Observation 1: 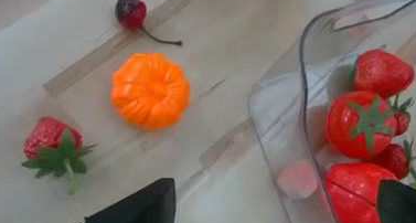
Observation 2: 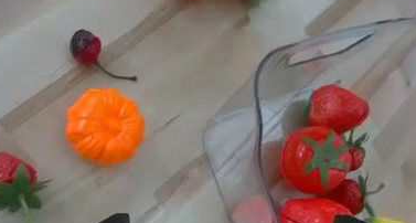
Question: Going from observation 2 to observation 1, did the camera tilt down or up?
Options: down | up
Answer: down

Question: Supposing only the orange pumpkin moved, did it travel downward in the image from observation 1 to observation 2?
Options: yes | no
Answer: yes

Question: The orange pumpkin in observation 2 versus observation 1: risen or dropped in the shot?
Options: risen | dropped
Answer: dropped

